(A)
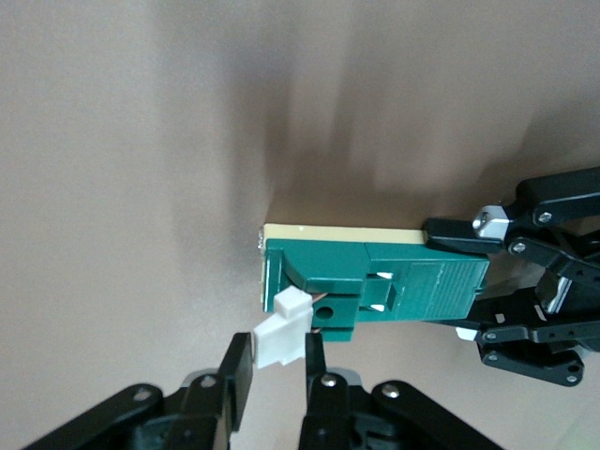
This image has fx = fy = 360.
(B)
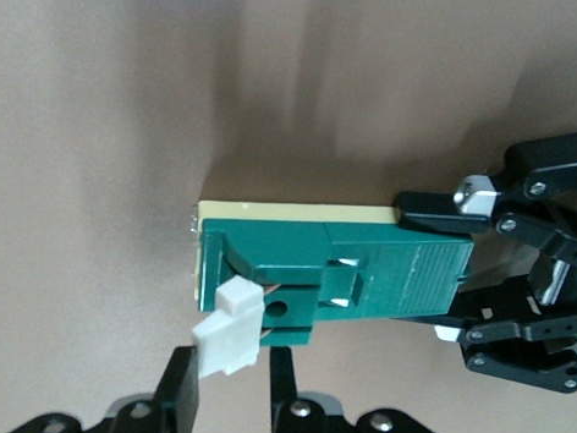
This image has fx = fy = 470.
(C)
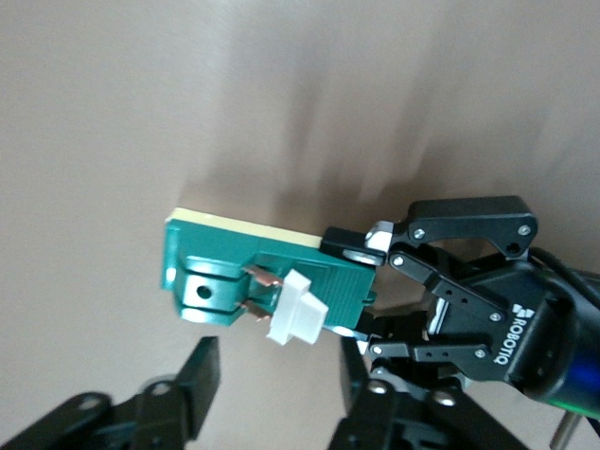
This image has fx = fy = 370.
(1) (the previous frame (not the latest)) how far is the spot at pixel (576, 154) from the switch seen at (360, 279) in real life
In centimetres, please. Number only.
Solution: 10
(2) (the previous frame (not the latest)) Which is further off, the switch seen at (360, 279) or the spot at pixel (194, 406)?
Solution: switch seen at (360, 279)
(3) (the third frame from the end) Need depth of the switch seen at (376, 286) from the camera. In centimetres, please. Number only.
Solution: 19
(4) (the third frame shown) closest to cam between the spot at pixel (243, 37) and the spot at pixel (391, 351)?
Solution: spot at pixel (243, 37)
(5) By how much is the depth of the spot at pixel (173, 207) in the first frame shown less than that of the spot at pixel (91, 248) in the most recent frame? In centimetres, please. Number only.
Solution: 4
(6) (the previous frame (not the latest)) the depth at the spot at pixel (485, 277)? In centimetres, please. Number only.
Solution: 26
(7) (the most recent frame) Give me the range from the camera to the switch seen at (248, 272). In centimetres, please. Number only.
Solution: 19
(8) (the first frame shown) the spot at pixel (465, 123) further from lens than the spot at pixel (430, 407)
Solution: Yes.
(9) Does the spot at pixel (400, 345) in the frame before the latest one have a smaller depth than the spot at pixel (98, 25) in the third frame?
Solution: No.
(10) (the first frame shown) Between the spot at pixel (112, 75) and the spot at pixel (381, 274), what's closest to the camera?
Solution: spot at pixel (112, 75)
